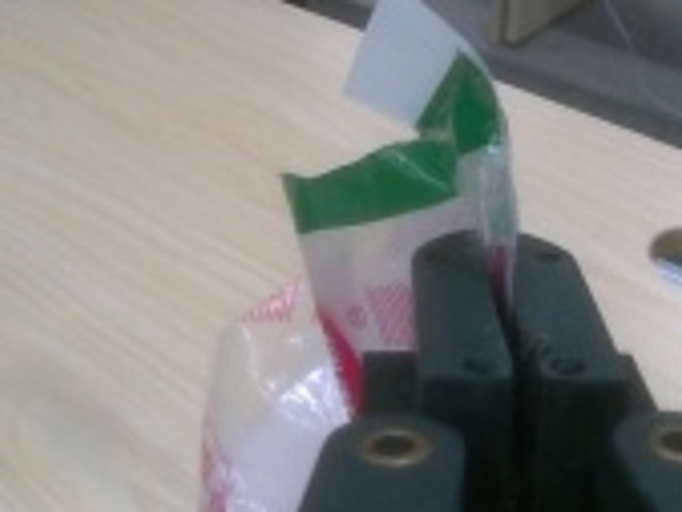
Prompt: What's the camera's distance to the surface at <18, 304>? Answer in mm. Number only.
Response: 410

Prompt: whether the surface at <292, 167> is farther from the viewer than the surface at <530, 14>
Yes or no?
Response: No.

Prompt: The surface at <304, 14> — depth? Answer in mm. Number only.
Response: 625

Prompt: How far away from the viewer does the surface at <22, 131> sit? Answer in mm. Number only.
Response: 521

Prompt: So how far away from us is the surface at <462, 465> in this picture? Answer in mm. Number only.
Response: 67

